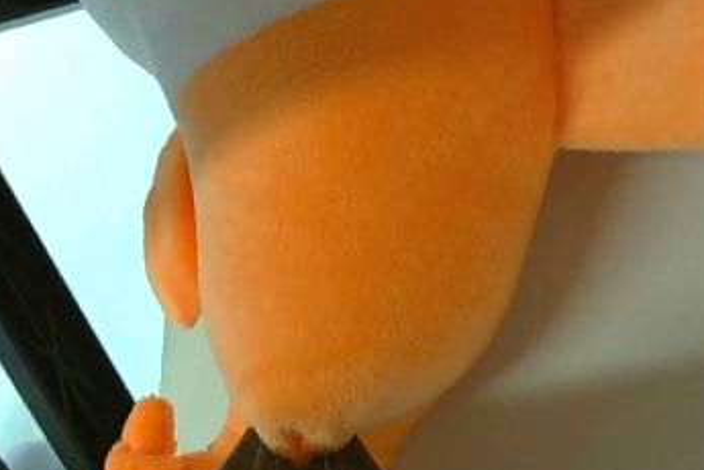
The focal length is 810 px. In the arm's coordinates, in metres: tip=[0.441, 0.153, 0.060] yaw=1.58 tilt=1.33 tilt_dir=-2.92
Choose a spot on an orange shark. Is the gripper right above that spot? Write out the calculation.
Orange shark: pixel (370, 195)
Spot straight below the gripper: (378, 461)
Gap right in the picture ≈ 0.035 m
Gap up in the picture ≈ 0.028 m
Picture right, in the arm's axes = (cos(yaw), sin(yaw)) = (cos(1.58), sin(1.58)) = (-0.009, 1.000)
Picture up, in the arm's axes = (-sin(yaw), cos(yaw)) = (-1.000, -0.009)
Move = gap right * picture right + gap up * picture up = 0.035 * (-0.009, 1.000) + 0.028 * (-1.000, -0.009) = (-0.028, 0.035) m
Target = tip + move = (0.441, 0.153) + (-0.028, 0.035) = (0.413, 0.188) m
Length of the move = sqrt((-0.028)^2 + 0.035^2) = 0.045 m
Lined up (within 0.02 m)? 0.045 >= 0.02, so no
